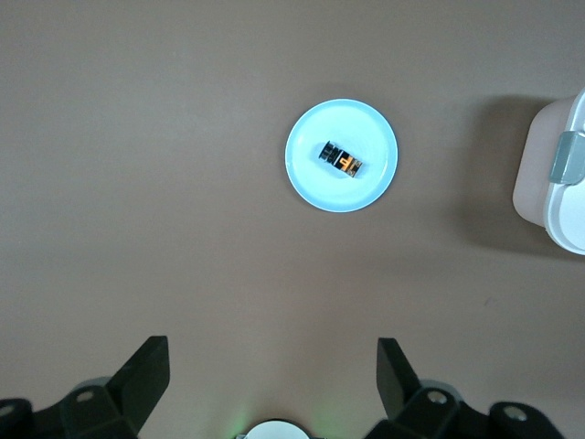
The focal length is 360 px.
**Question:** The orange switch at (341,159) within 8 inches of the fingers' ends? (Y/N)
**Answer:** N

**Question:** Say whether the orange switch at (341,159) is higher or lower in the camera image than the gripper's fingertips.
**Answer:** higher

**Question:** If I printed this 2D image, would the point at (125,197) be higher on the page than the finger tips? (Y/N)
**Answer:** Y

